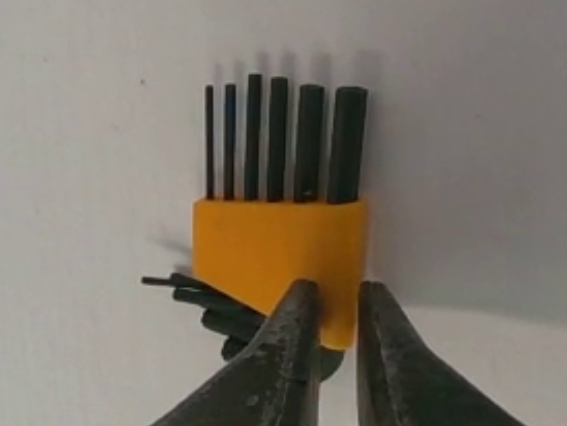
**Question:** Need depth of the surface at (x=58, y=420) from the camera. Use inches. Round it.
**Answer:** 8 inches

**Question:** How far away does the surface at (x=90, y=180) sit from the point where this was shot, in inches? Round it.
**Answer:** 7 inches

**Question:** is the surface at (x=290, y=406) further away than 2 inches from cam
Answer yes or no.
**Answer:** Yes

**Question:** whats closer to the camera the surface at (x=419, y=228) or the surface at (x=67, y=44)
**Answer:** The surface at (x=419, y=228)

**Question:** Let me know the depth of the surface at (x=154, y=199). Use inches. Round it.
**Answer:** 7 inches

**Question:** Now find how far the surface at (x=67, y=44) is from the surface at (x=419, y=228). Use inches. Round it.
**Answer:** 3 inches

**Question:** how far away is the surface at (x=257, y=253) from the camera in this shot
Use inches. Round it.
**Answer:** 6 inches

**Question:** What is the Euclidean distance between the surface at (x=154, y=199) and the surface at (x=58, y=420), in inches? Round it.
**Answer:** 3 inches

